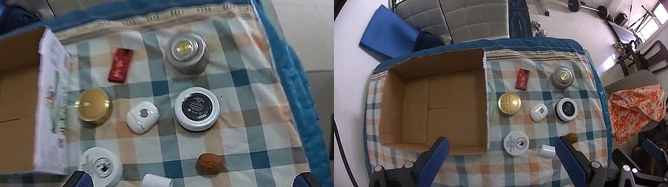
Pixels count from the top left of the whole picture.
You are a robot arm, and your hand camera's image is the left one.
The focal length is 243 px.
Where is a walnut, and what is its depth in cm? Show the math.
Pixel: (208, 162)
Endpoints: (196, 164), (224, 164)
Apparent span = 224 - 196 = 28 px
Real span ≈ 4.9 cm
Depth = focal length * real span / apparent span = 243 * 4.9 / 28 = 42.5 cm
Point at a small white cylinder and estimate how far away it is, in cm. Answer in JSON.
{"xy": [157, 185], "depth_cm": 40.2}
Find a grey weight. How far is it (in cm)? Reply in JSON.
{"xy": [186, 52], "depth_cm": 45.1}
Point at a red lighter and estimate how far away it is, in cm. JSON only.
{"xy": [120, 64], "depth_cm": 47.2}
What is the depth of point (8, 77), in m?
0.47
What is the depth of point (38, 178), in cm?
40.2
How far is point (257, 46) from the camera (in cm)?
46.2
